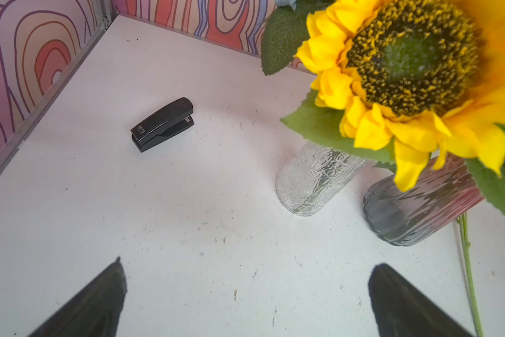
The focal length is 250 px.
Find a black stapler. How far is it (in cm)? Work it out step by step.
Position in the image: (171, 120)
Edges: (133, 140), (192, 108)
Size in pixels = sqrt((192 - 133)^2 + (140 - 108)^2) = 67 px
Actual size ≈ 10.1 cm
Distance = focal length * actual size / size in pixels = 250 * 10.1 / 67 = 37.7 cm
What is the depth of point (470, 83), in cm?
10.2
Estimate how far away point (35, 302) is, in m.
0.266
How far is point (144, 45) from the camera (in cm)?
52.6
